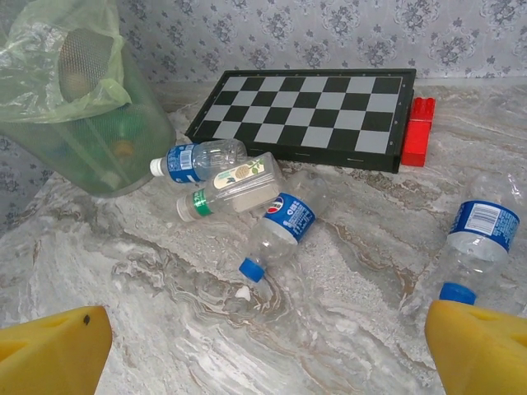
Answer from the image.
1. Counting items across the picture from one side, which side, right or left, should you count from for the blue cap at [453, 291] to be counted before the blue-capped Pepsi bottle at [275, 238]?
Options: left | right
right
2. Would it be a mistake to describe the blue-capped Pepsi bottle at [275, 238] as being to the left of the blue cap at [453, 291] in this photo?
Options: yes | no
no
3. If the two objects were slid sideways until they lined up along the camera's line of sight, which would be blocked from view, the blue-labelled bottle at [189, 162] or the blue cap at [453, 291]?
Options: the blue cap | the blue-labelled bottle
the blue-labelled bottle
